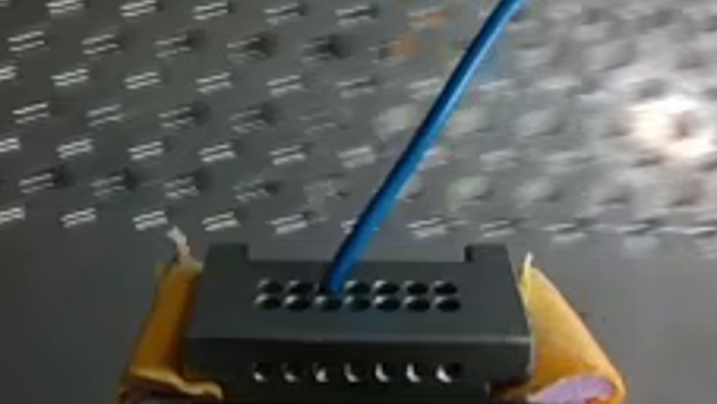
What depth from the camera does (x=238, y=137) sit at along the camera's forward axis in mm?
268

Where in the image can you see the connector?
[361,323]

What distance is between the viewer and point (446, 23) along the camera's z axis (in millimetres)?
264

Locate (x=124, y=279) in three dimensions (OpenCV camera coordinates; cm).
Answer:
(-6.7, 2.2, 27.3)

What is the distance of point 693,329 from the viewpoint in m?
0.28

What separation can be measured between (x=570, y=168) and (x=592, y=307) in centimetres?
4.1

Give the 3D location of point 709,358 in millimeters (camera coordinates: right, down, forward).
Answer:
(102, 46, 282)

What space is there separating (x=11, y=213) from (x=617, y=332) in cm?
17.8

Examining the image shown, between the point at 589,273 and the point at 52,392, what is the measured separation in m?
0.16

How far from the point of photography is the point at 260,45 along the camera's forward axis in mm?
264

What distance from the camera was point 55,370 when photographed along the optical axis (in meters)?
0.28

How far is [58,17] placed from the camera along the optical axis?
26.1 centimetres

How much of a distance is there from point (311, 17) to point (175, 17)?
0.124 feet

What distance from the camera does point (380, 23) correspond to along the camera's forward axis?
26.4 centimetres

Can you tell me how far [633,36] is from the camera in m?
0.27
